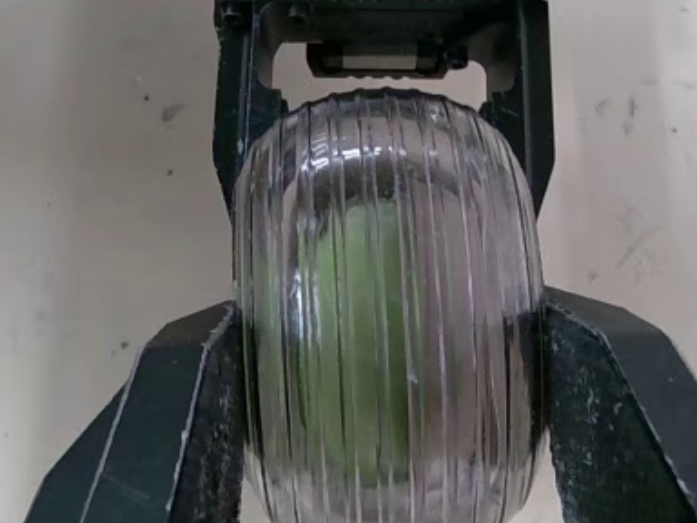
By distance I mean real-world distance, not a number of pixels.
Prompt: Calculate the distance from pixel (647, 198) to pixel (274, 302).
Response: Close to 0.160 metres.

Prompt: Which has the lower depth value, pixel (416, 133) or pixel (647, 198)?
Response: Closer: pixel (416, 133)

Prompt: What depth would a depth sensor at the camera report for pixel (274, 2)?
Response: About 0.146 metres from the camera.

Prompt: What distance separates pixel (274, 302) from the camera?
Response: 0.091 metres or so.

